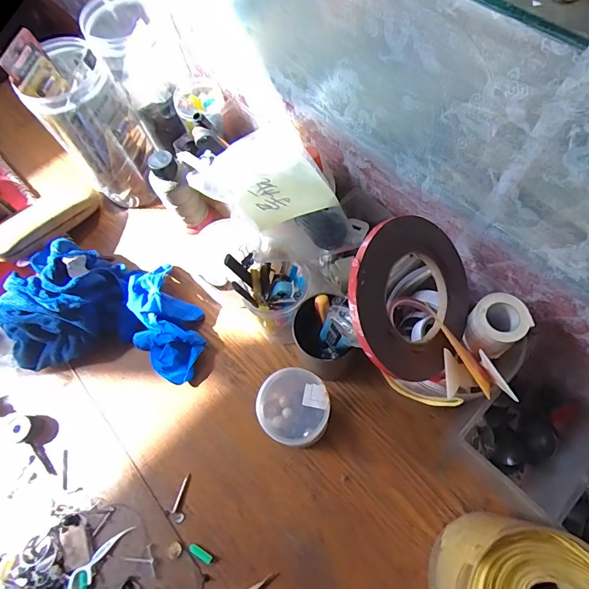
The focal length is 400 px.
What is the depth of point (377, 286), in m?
0.332
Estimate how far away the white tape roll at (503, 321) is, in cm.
36.4
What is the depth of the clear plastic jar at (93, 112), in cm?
52.9
